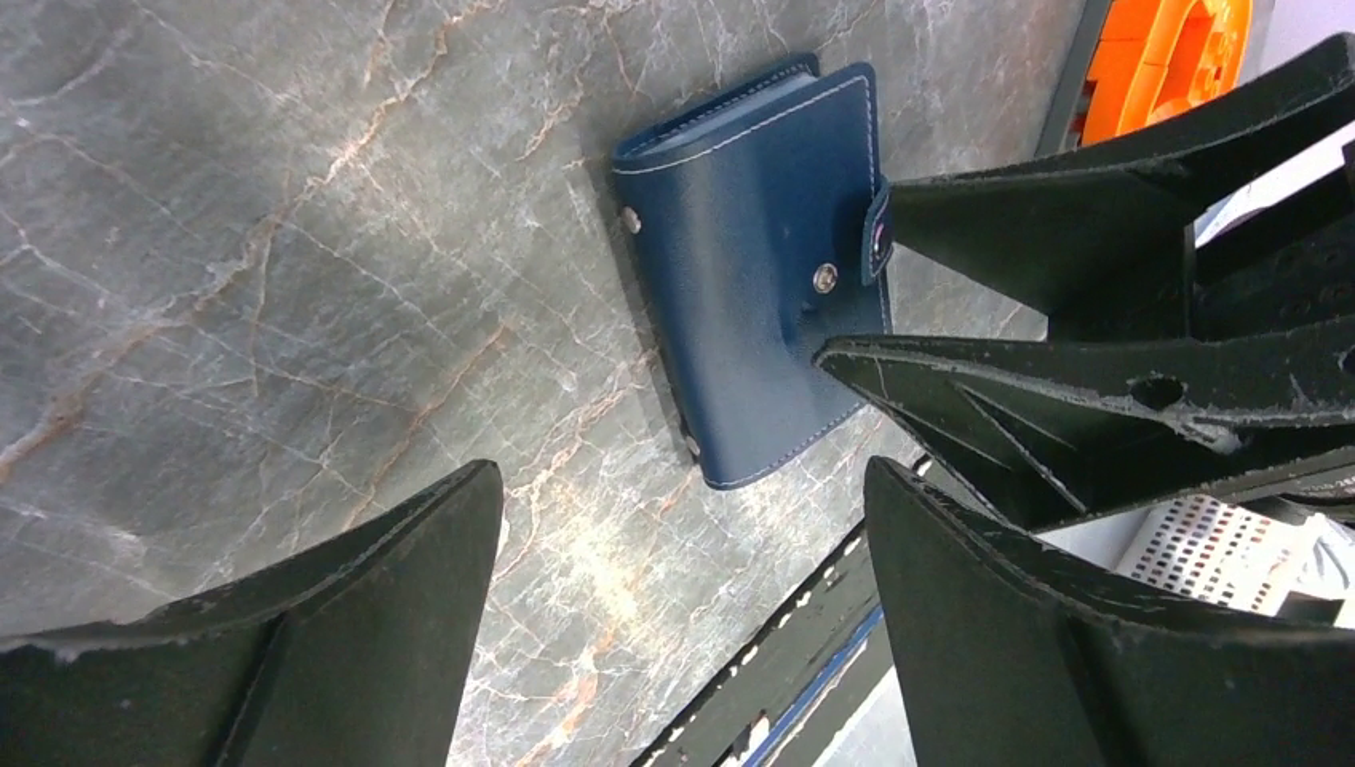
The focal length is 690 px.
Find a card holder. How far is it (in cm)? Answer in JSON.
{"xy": [750, 182], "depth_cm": 16.8}
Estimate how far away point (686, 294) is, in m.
0.174
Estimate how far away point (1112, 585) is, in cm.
8.0
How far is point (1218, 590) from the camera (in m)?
0.605
